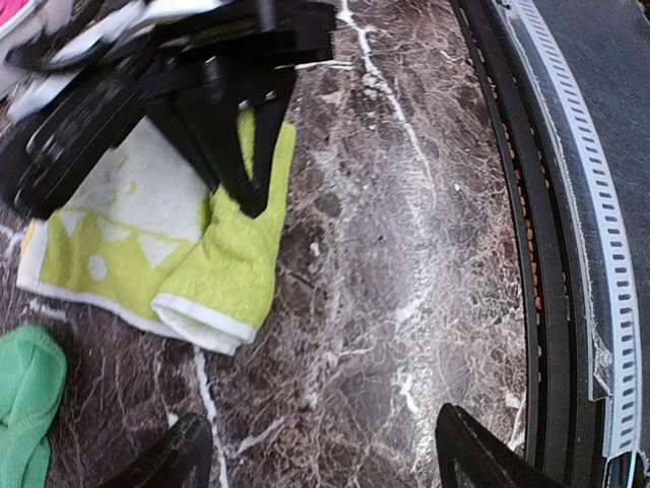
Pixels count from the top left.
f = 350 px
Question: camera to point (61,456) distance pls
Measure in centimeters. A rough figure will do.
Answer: 16 centimeters.

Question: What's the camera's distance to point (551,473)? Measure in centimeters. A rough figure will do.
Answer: 17 centimeters.

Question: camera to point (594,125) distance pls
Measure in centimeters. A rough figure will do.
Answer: 25 centimeters.

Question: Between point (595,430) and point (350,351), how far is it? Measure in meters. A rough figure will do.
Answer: 0.20 meters.

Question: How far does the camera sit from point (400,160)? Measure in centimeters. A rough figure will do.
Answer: 22 centimeters.

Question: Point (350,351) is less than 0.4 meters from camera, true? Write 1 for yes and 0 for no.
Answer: 1

